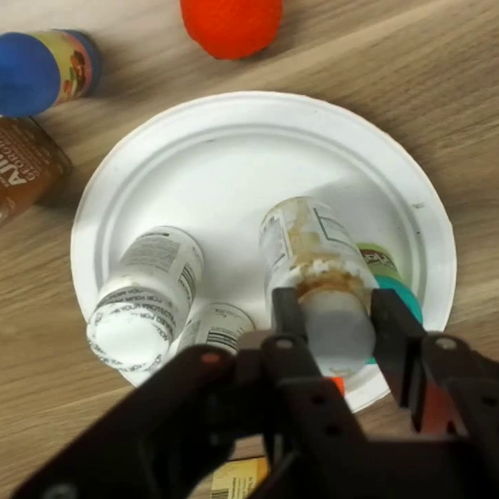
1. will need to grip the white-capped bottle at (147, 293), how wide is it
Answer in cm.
Somewhere near 4.3 centimetres.
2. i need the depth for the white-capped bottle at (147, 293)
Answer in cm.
About 23.8 centimetres.
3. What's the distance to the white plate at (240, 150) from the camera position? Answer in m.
Roughly 0.272 metres from the viewpoint.
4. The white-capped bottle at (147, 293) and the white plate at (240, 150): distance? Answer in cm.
It's about 9.2 centimetres.
